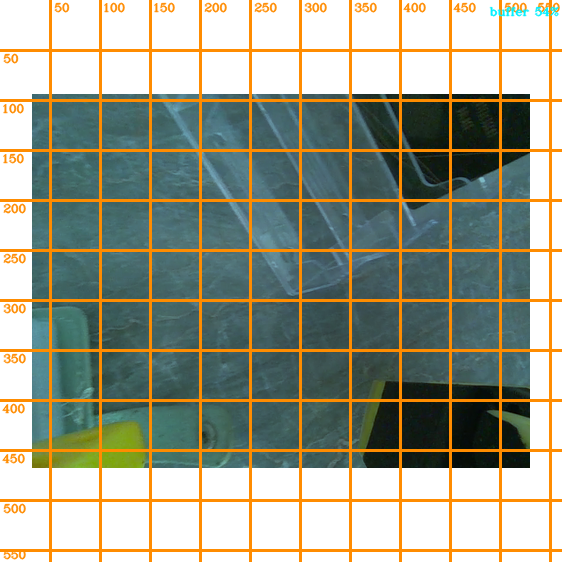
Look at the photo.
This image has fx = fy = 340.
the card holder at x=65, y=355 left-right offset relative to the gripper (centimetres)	left by 9.1
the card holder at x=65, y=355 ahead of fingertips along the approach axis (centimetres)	3.4
